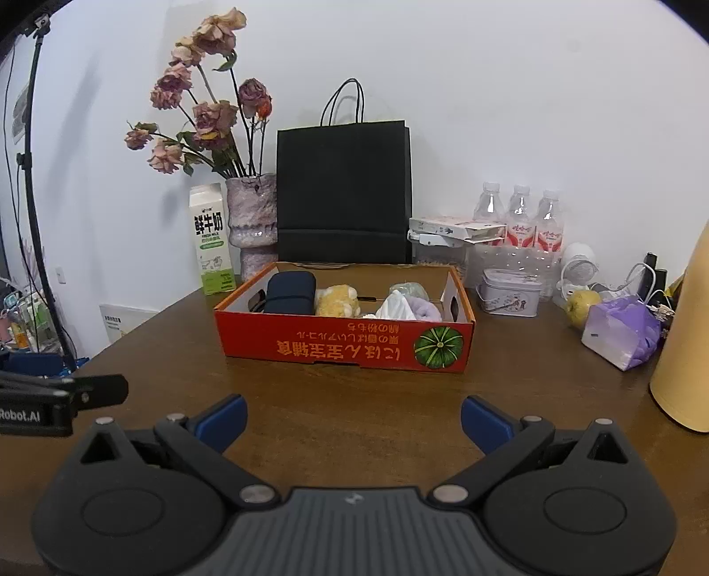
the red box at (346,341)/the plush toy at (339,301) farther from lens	the plush toy
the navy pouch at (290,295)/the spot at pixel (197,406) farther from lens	the navy pouch at (290,295)
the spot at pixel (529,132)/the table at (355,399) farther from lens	the spot at pixel (529,132)
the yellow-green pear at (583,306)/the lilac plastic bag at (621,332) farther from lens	the yellow-green pear
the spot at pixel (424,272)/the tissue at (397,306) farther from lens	the spot at pixel (424,272)
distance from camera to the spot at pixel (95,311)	111.8 centimeters
